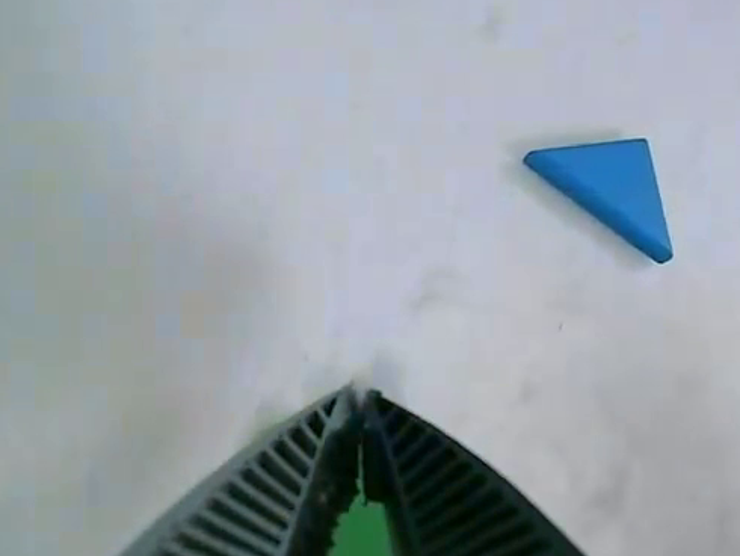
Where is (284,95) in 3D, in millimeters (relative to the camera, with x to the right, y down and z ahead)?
(-22, -47, 179)

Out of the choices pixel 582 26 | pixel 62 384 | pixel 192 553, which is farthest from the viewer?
pixel 582 26

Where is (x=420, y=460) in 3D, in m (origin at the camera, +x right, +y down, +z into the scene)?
(0.008, 0.029, 0.108)

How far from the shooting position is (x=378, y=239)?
175mm

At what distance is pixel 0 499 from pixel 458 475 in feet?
0.370

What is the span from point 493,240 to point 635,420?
0.193 ft

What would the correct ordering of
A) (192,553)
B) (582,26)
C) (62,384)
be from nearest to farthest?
(192,553)
(62,384)
(582,26)

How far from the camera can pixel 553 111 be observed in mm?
185

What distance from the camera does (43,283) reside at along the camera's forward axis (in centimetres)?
16.6

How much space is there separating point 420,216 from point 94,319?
0.083 meters

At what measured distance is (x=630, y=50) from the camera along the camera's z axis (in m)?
0.190

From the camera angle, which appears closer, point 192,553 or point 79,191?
point 192,553

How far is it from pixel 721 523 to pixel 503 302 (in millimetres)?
79

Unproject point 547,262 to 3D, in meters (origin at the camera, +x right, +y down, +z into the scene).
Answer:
(0.047, -0.004, 0.178)

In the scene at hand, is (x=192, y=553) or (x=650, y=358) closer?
(x=192, y=553)

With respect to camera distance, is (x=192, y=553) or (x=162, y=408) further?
(x=162, y=408)

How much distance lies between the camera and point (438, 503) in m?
0.098

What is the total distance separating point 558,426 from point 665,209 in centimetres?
6.6

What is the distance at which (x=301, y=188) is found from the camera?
0.175 meters

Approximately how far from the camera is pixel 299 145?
17.7 cm

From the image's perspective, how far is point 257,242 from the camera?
172 mm

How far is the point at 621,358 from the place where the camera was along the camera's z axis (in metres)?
0.175

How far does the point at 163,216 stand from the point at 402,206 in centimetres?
6.0
